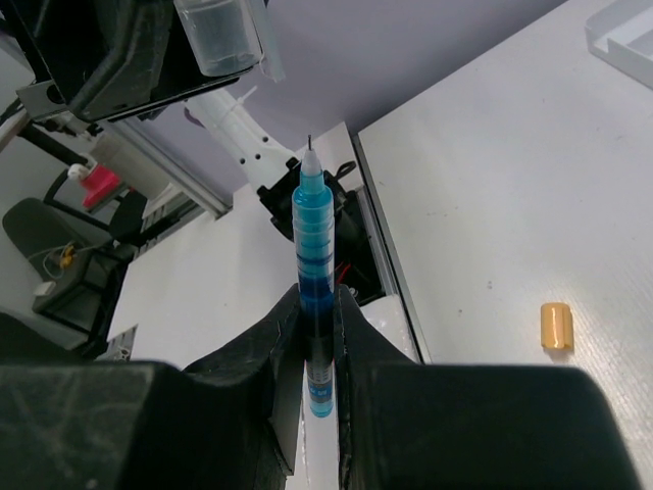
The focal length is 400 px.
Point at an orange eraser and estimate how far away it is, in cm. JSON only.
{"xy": [554, 326], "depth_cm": 33.8}
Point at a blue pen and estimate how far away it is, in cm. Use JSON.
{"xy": [313, 235], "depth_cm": 9.4}
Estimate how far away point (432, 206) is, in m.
0.513
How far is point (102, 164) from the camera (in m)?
0.966
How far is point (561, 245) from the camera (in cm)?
38.9
